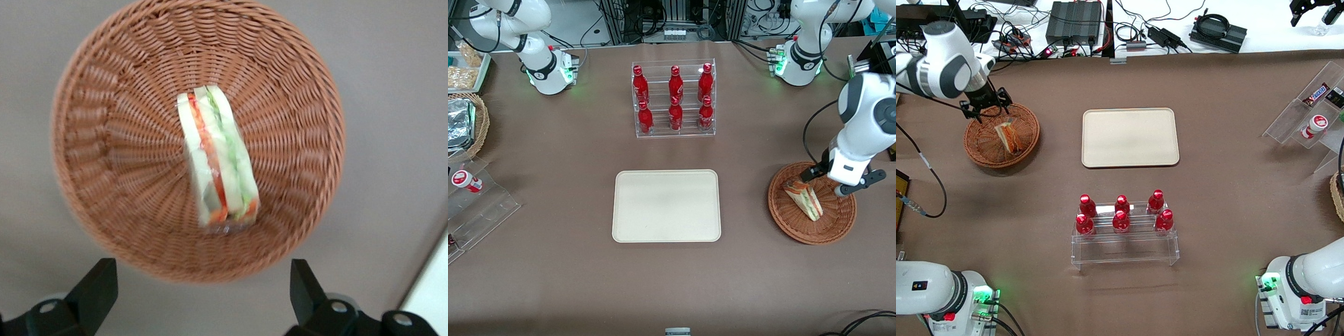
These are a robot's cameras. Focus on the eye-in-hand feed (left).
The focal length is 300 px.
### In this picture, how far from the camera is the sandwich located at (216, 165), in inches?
9.6

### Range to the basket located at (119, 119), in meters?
0.337

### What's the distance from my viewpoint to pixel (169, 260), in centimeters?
32.7

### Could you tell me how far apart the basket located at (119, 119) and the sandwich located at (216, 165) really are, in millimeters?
155

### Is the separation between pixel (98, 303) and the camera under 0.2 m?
Yes.

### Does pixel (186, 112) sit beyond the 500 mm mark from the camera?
No.

